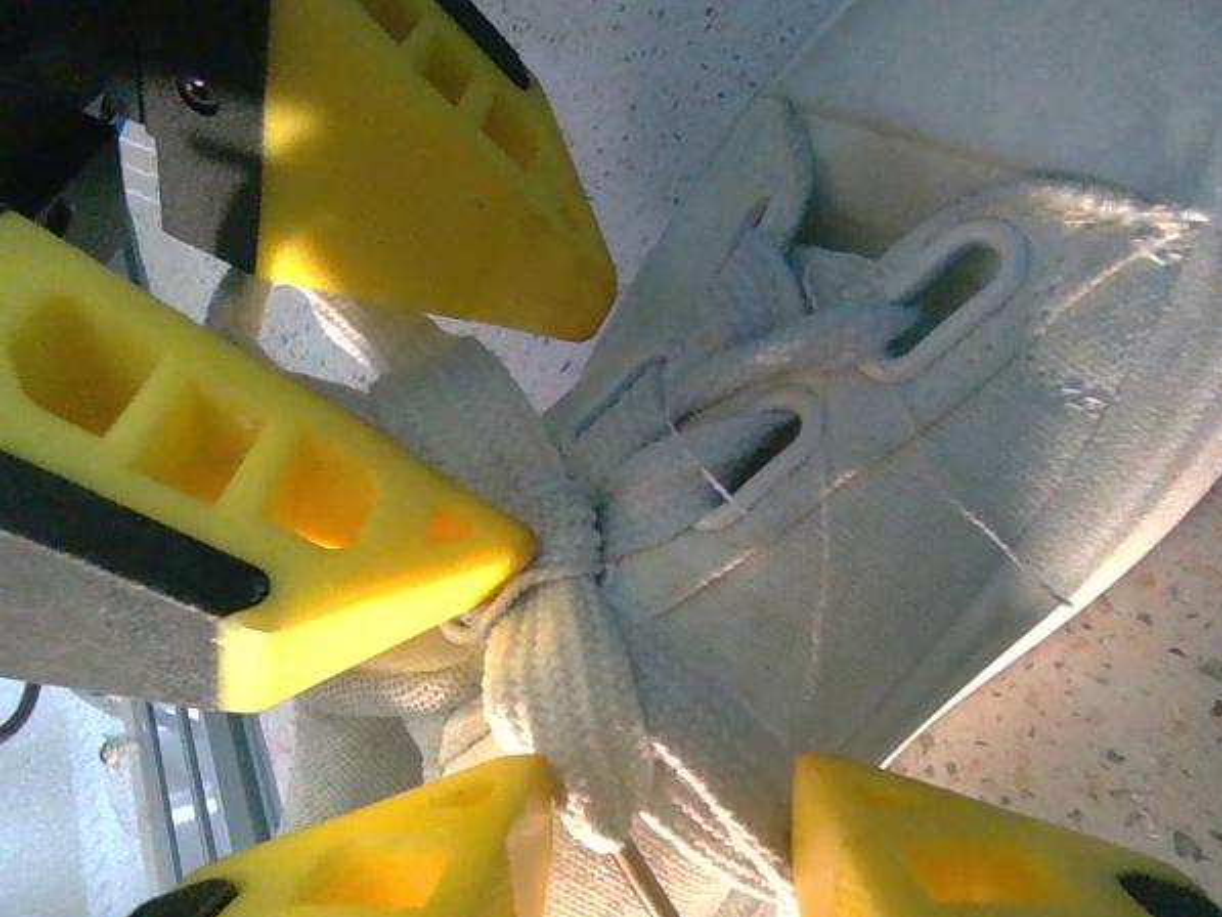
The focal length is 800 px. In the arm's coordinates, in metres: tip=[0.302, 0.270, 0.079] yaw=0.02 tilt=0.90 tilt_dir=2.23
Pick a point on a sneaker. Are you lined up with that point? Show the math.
Sneaker: pixel (915, 377)
Going straight down, the gripper lands at: (680, 793)
Offset right in the image ~ 0.028 m
Offset up in the image ~ 0.049 m
Image right, in the arm's axes = (cos(yaw), sin(yaw)) = (cos(0.02), sin(0.02)) = (1.000, 0.020)
Image up, in the arm's axes = (-sin(yaw), cos(yaw)) = (-0.020, 1.000)
Move = offset right * image right + offset up * image up = 0.028 * (1.000, 0.020) + 0.049 * (-0.020, 1.000) = (0.027, 0.050) m
Goal = tip + move = (0.302, 0.270) + (0.027, 0.050) = (0.329, 0.320) m
Length of the move = sqrt(0.027**2 + 0.050**2) = 0.057 m
Lined up (within 0.02 m)? 0.057 >= 0.02, so no
